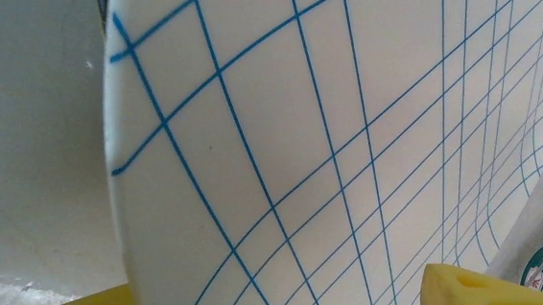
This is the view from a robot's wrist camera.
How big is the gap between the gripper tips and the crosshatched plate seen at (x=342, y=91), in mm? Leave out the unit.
49
